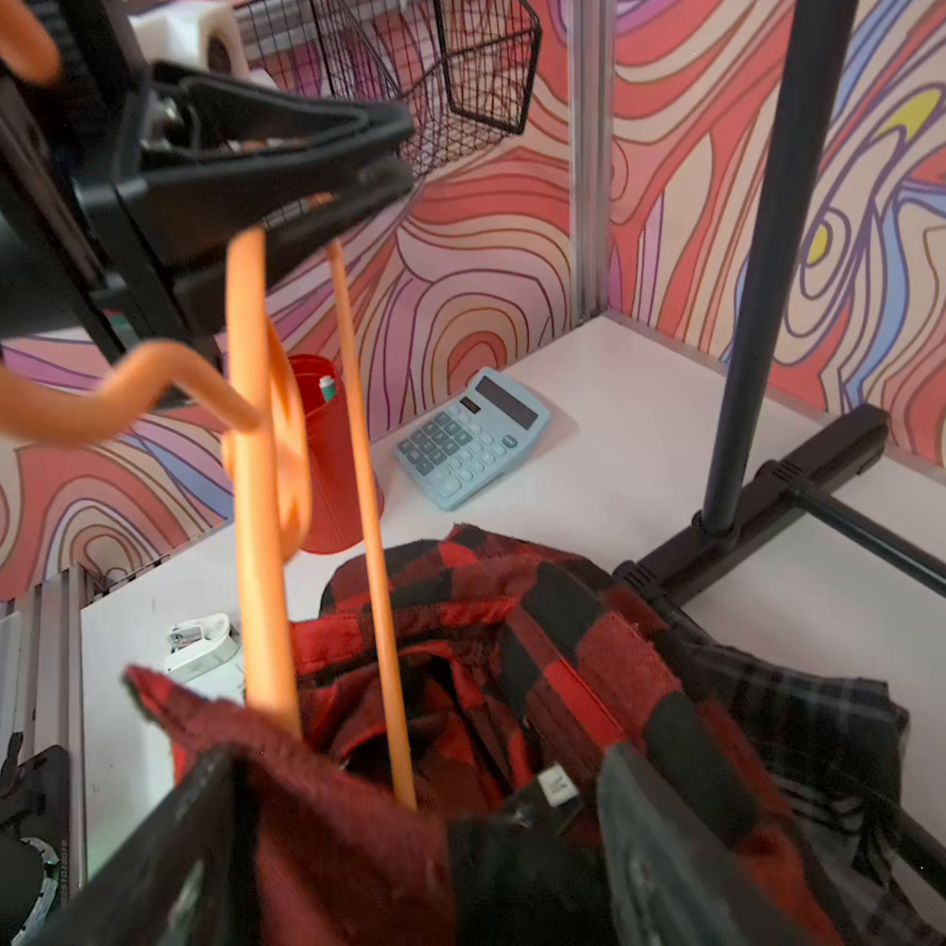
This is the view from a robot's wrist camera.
Operator: How much is the width of the calculator in metres? Format: JSON
Robot: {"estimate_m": 0.152}
Operator: Report the depth value at the calculator. I need it in metres. Format: JSON
Robot: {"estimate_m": 0.566}
